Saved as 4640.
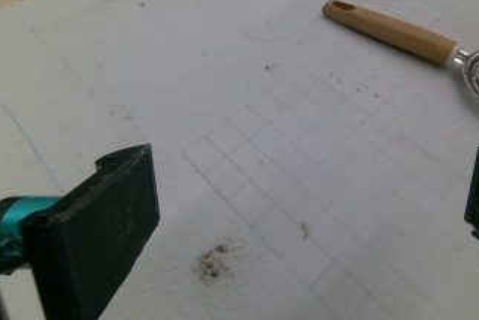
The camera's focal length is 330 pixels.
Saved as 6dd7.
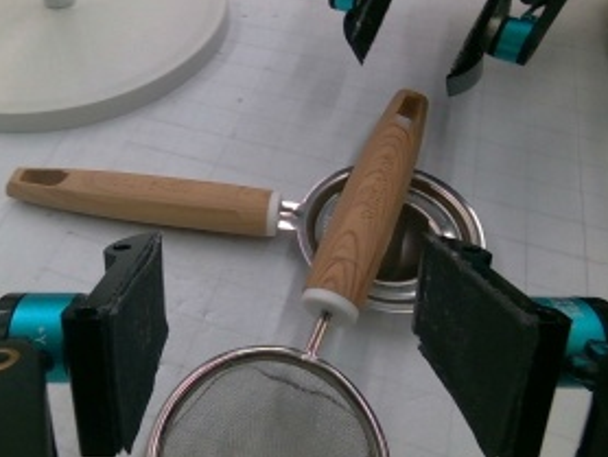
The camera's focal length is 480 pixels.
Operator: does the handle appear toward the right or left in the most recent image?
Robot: Left
